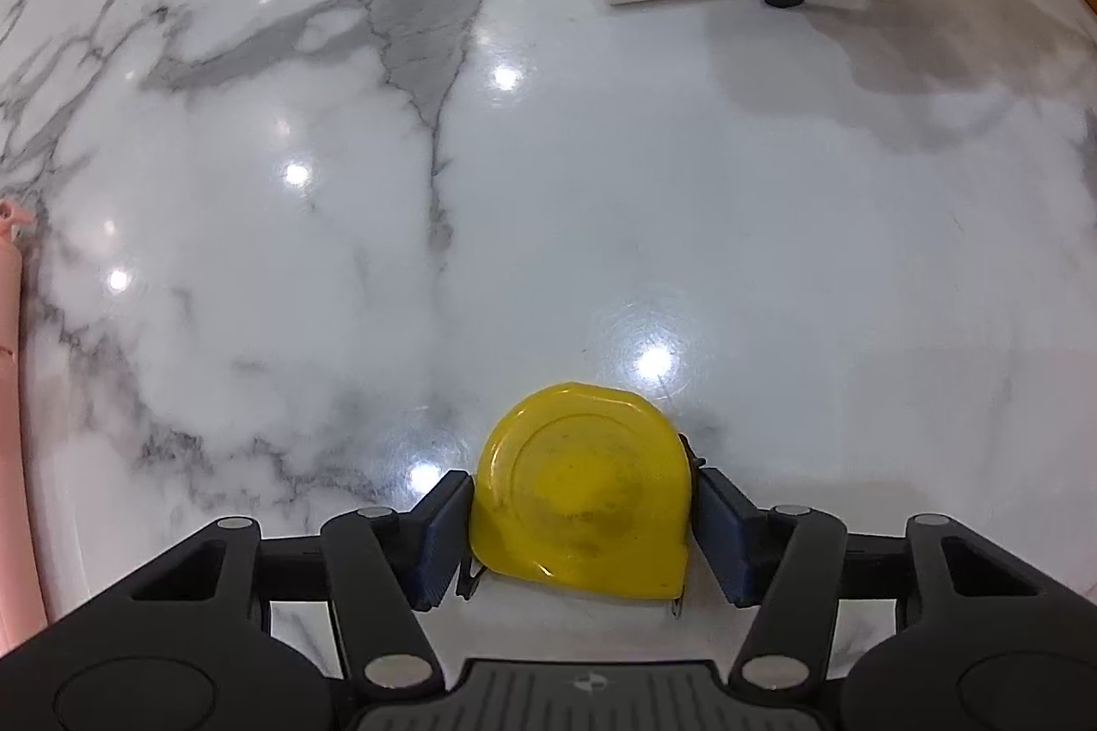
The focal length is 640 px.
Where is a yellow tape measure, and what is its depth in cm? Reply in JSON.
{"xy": [584, 497], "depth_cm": 12.7}
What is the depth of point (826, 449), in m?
0.16
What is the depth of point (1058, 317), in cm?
17.2
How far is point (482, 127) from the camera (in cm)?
18.7
